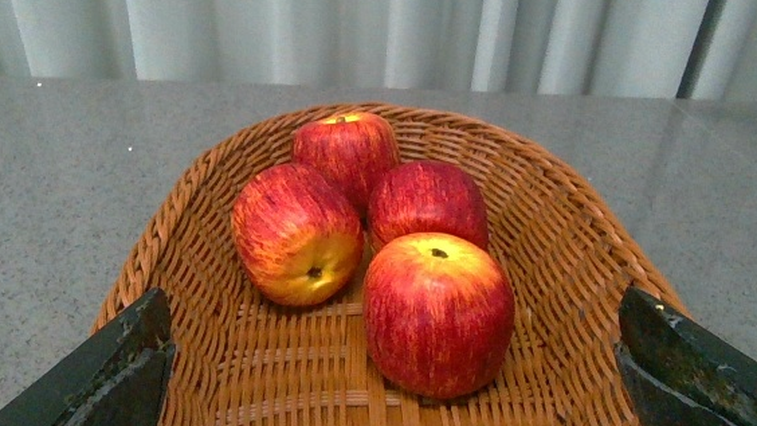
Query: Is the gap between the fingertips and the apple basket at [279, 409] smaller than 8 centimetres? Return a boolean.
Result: False
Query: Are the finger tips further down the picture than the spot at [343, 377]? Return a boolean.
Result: False
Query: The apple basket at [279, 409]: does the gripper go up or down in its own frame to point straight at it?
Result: Down
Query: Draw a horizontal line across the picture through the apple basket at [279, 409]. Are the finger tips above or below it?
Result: Above
